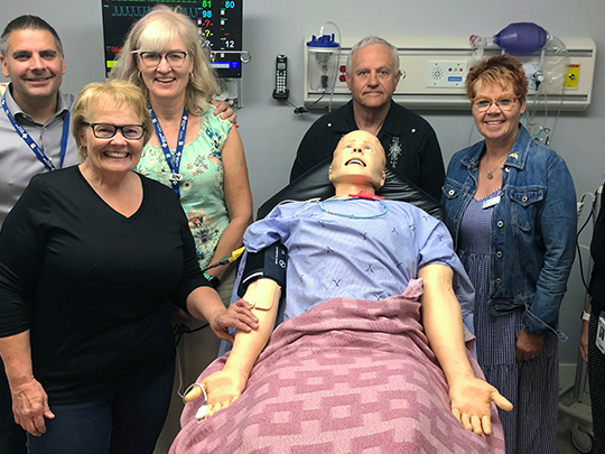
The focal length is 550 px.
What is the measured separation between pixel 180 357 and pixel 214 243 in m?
0.52

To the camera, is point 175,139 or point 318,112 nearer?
point 175,139

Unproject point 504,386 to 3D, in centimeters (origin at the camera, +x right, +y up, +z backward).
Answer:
(72, -57, -191)

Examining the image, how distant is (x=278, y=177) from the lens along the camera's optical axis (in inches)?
116

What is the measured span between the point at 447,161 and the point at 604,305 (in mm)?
1366

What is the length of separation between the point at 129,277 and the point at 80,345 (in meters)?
0.23

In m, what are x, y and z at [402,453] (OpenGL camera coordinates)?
(0.19, -0.44, -1.04)

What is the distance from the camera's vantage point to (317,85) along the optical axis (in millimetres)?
2749

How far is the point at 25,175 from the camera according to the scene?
1814 millimetres

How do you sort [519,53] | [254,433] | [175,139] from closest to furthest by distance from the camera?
[254,433]
[175,139]
[519,53]

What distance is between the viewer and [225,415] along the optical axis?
1.27 m

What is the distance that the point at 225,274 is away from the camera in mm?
2030

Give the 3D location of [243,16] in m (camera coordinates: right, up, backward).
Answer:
(-0.29, 1.05, -2.77)

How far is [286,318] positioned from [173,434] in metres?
1.03

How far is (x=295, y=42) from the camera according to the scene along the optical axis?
2.78 meters

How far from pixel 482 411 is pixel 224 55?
2.00 metres

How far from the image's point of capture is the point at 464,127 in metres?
2.86

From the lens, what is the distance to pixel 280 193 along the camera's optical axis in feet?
6.47

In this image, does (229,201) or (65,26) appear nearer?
(229,201)

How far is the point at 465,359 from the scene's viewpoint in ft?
4.70

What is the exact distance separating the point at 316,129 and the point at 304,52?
668mm

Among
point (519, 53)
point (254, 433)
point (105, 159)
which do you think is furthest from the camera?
point (519, 53)

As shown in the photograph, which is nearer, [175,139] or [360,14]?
[175,139]
